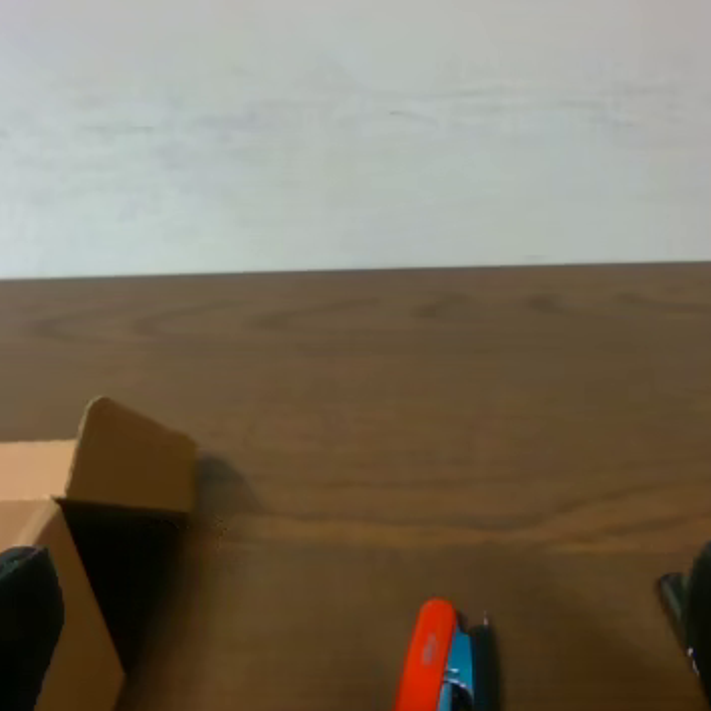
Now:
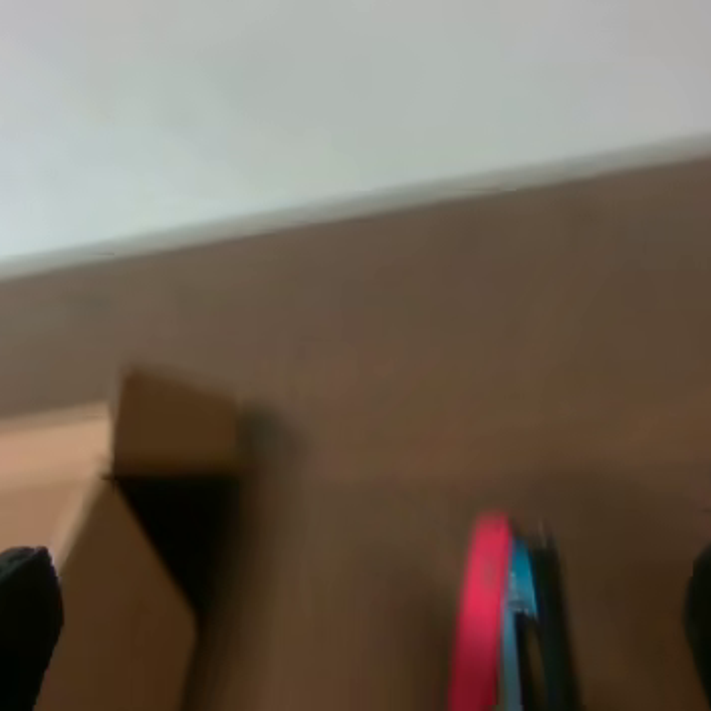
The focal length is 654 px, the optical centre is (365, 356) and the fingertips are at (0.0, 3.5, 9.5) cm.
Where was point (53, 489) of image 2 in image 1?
out of view
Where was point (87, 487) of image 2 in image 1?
[41, 508]
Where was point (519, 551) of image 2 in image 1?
[459, 625]
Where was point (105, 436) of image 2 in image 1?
[68, 459]
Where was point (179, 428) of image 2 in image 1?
[136, 463]
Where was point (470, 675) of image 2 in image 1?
out of view
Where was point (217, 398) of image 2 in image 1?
[181, 437]
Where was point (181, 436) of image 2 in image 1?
[136, 472]
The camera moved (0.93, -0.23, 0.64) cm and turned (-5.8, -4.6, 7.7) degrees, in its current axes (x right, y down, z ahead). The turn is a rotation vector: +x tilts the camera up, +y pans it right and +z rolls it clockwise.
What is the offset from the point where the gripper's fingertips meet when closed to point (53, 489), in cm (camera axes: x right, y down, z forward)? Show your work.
Same point in image 1: out of view, so can't triangulate
Depth by eye ≈ 23.7 cm
Right of the camera = (x − centre x) × depth ÷ focal length = (53 − 365) × 23.7 ÷ 654 = -11.3 cm
Down from the camera = (y − centre y) × depth ÷ focal length = (489 − 356) × 23.7 ÷ 654 = 4.8 cm
Offset = (right, down, depth) − fingertips = (-11.3, 4.8, 23.7) − (0.0, 3.5, 9.5) = (-11.3, 1.3, 14.2) cm
Between the fingers? no
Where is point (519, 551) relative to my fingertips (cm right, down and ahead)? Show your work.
Same point in image 1: (459, 625)
Lens distortion: small
Corrected for the turn = (459, 625) rotated by (5.8, 4.6, -7.7) degrees = (539, 536)
Parallax in x = 539 − 519 = 20 px
Pixels from centre = 539 − 365 = 174 px
Depth = (focal length × move right − pixels from centre × move ahead) ÷ parallax = (654 × 0.93 − 174 × 0.64) ÷ 20 = (608.22 − 111.36) ÷ 20 = 496.86 ÷ 20 = 24.8 cm
Right of the camera = (x − centre x) × depth ÷ focal length = (519 − 365) × 24.8 ÷ 654 = 5.8 cm
Down from the camera = (y − centre y) × depth ÷ focal length = (551 − 356) × 24.8 ÷ 654 = 7.4 cm
Offset = (right, down, depth) − fingertips = (5.8, 7.4, 24.8) − (0.0, 3.5, 9.5) = (5.8, 3.9, 15.3) cm
Between the fingers? no
